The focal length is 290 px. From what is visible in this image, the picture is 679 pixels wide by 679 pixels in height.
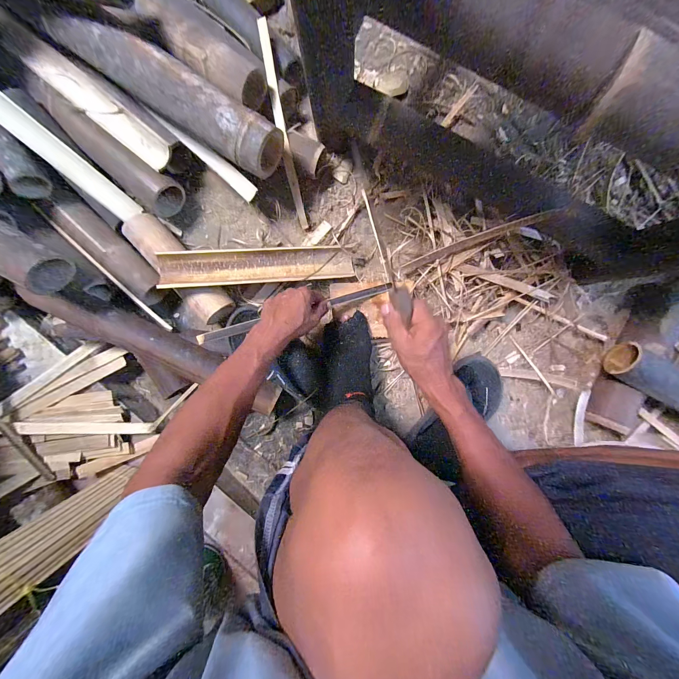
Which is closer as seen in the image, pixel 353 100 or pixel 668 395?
pixel 353 100

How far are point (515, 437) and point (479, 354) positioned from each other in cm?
20.5

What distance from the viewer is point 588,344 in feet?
1.980

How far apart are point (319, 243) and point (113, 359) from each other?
0.494 metres

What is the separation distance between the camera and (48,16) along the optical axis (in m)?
0.427

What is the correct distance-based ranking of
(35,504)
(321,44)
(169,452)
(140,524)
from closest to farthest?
(140,524) < (169,452) < (321,44) < (35,504)

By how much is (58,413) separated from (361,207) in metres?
0.735

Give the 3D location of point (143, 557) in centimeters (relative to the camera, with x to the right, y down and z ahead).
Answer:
(-14.3, 15.8, 20.7)

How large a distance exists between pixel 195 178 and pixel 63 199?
244mm

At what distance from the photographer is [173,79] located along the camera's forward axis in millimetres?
441

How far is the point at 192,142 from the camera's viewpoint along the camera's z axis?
519 millimetres

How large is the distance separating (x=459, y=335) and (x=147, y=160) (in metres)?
0.699

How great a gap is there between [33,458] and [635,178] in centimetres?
129.3

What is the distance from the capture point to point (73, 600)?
0.181m

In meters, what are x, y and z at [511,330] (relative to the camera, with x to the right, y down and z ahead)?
(0.366, -0.018, 0.606)

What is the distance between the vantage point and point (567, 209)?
562 millimetres

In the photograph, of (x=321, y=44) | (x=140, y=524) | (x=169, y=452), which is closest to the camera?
(x=140, y=524)

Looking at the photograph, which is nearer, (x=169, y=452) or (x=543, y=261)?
(x=169, y=452)

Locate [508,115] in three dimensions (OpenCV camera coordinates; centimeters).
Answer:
(33.0, -43.8, 55.9)

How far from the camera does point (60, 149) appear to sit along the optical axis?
0.514m

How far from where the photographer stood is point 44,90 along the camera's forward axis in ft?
1.697

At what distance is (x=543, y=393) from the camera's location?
0.612m

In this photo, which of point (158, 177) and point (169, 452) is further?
point (158, 177)
